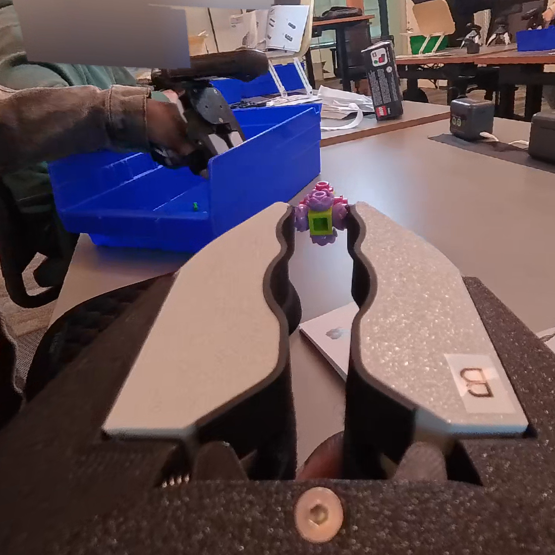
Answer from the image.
Estimate how far from the lens the table seen at (x=523, y=222) is. Roughly is fine. Tell me briefly. 37 cm, roughly.
How far off is the surface at (x=389, y=300) from whoever took this picture? Roughly is fine. Tell me briefly. Close to 9 cm.
How do the surface at (x=99, y=186) and the surface at (x=250, y=135) compare, which is closer to the camera? Tell me briefly. The surface at (x=99, y=186) is closest.
what is distance between the table seen at (x=523, y=222) and the surface at (x=389, y=300)
Roughly is fine. Tell me briefly. They're about 36 cm apart.
